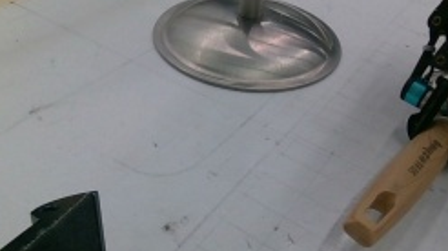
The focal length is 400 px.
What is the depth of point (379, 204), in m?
0.196
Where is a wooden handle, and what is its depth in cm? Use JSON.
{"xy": [412, 170], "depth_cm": 20.5}
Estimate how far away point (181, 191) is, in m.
0.207
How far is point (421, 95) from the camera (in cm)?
24.1
